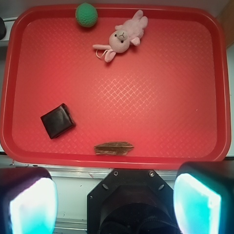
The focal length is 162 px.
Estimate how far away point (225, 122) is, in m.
0.276
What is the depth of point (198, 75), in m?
0.299
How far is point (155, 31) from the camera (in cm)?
30.8
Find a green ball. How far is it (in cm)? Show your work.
Pixel: (86, 14)
Opposite edges: (75, 15), (97, 15)
Apparent span = 97 - 75 = 22 px
Actual span ≈ 4.2 cm
Distance from the camera = focal length · actual span / apparent span = 162 · 4.2 / 22 = 30.9 cm
